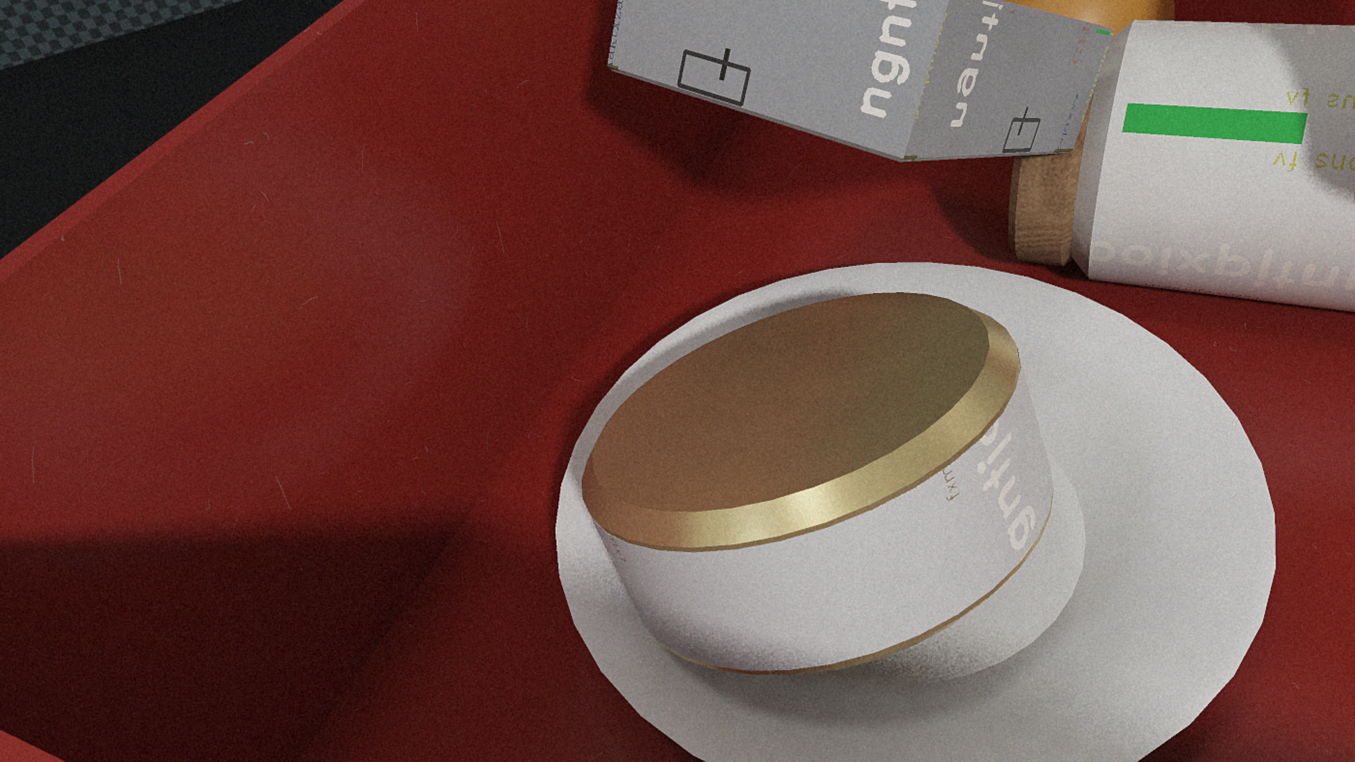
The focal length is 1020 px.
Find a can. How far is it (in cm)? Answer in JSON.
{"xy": [823, 483], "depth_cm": 15.7}
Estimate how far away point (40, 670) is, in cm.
15.6
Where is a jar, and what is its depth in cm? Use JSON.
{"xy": [1206, 166], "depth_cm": 22.4}
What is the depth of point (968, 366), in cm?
17.3
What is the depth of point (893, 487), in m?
0.155
